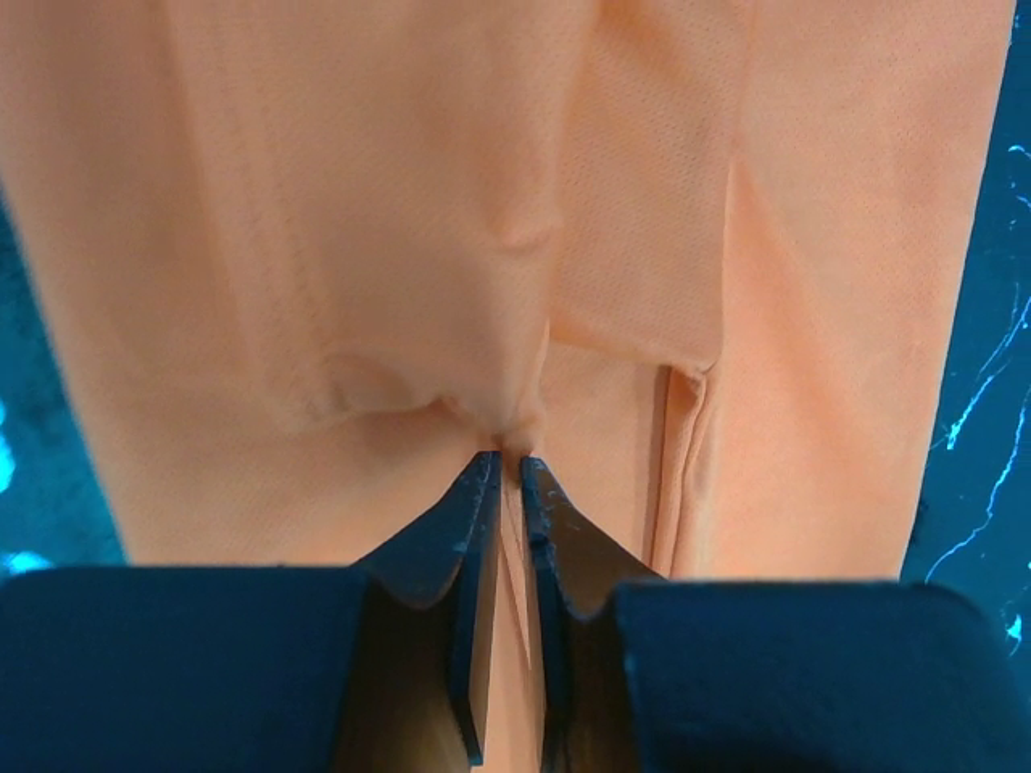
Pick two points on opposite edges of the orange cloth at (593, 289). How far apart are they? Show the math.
Real span ≈ 23.0 cm
Opposite edges: (37, 289), (956, 289)
Span in pixels = 956 - 37 = 919 px
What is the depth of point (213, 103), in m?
0.119
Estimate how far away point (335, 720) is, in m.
0.035
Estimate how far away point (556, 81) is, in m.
0.123
